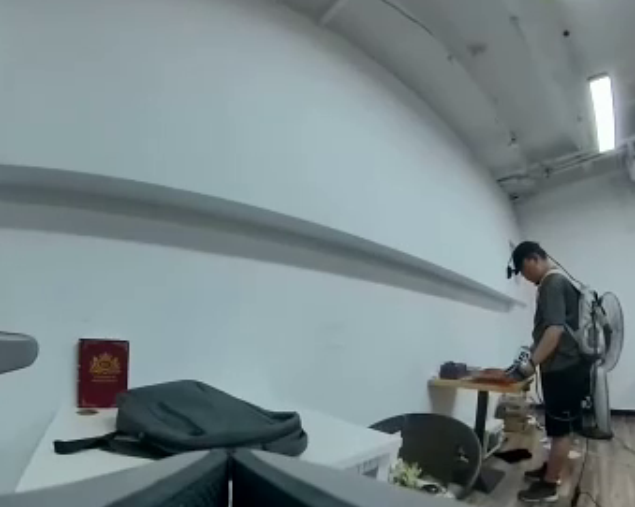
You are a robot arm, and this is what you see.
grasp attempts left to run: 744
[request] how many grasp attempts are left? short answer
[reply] 744 grasp attempts
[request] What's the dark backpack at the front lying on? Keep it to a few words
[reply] a white table
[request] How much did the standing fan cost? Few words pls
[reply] can't tell from the photo
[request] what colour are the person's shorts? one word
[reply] black
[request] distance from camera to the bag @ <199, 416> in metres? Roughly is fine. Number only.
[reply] 0.53
